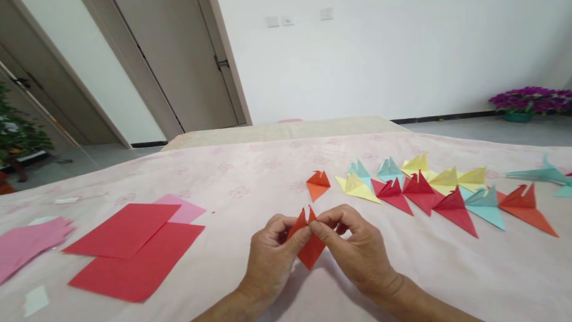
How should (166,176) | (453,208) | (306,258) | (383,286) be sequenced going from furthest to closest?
(166,176) > (453,208) > (306,258) > (383,286)

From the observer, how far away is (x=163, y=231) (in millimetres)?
413

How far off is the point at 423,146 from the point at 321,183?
0.407m

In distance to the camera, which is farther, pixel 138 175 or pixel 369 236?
pixel 138 175

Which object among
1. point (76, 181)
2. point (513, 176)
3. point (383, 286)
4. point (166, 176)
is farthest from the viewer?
point (76, 181)

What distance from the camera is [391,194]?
0.419 metres

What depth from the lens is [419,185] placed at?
1.374 ft

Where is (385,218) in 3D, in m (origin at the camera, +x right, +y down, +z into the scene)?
(0.188, 0.141, 0.387)

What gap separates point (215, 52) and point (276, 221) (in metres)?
2.301

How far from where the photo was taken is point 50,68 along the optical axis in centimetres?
157.0

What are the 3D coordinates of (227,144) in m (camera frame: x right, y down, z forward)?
(-0.236, -0.091, 0.788)

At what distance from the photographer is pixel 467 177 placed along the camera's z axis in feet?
1.464

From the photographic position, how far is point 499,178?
1.475 ft

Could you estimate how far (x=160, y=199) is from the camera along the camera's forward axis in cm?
50.9

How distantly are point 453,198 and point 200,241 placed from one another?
475 millimetres

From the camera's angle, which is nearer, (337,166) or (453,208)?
(453,208)

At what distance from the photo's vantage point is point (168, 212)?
46.3 centimetres

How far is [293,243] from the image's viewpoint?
264mm

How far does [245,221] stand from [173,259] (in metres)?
0.135

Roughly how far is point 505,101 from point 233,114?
263.0 centimetres

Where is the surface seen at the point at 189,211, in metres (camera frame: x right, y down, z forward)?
(-0.218, 0.147, 0.459)

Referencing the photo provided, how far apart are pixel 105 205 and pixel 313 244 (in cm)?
53.8

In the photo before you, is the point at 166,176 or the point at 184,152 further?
the point at 184,152
